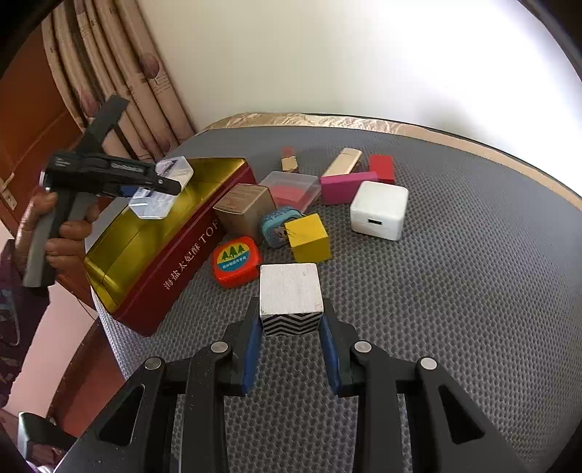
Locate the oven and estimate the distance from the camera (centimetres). oven not found
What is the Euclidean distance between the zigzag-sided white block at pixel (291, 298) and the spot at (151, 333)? roughly 18.8 centimeters
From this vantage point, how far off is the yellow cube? roughly 18.4 centimeters
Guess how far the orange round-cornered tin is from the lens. roughly 20.8 centimeters
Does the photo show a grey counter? yep
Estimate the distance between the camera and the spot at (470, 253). roughly 16.1 centimeters
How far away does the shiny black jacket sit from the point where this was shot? not in this picture
